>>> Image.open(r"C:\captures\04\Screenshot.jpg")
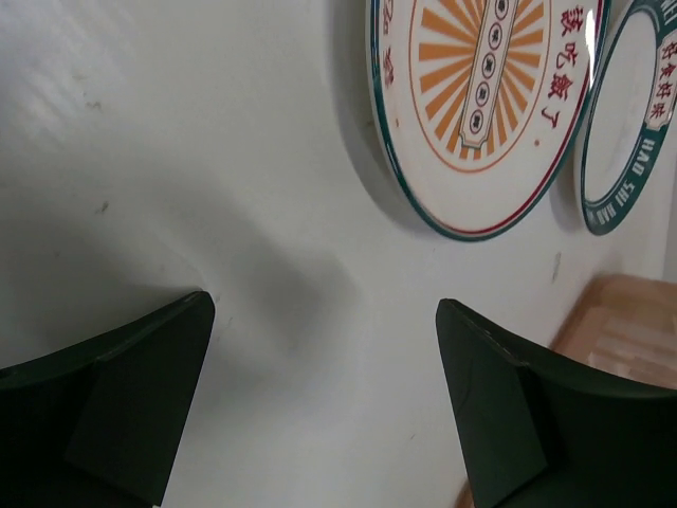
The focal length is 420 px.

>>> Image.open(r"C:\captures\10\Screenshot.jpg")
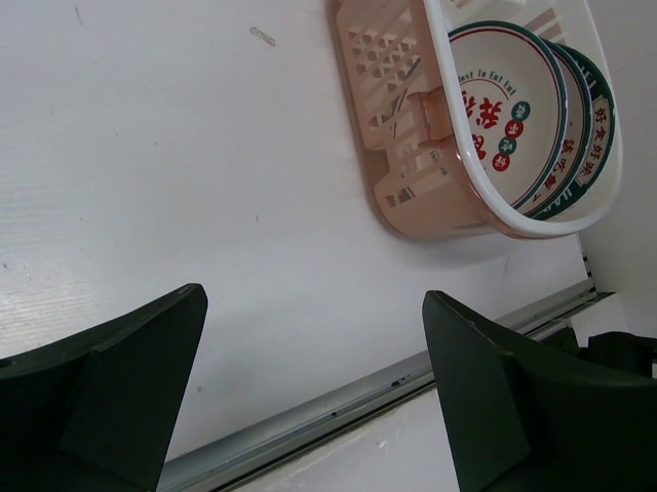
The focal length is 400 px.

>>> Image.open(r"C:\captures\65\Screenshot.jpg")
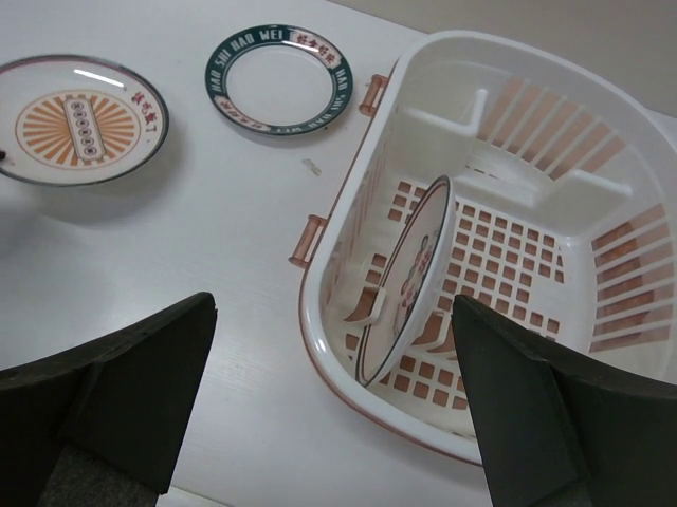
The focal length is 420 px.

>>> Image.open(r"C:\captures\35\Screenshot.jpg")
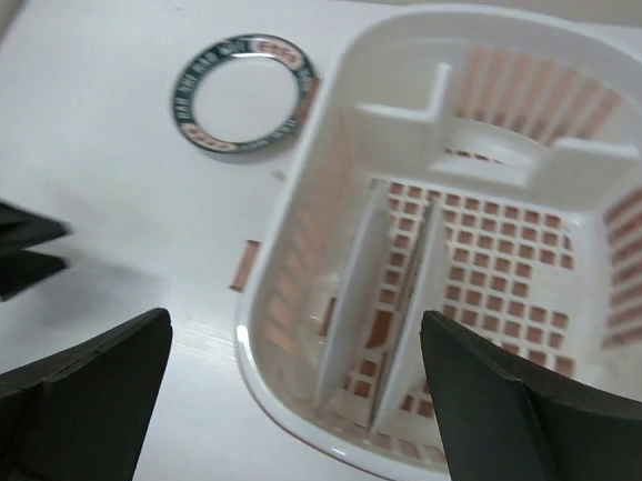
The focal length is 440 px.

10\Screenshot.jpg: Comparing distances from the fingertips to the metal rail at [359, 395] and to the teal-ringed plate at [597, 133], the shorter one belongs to the metal rail.
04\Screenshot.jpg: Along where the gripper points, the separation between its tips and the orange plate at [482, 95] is 12.1 cm.
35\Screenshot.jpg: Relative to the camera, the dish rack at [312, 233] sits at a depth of 42.3 cm.
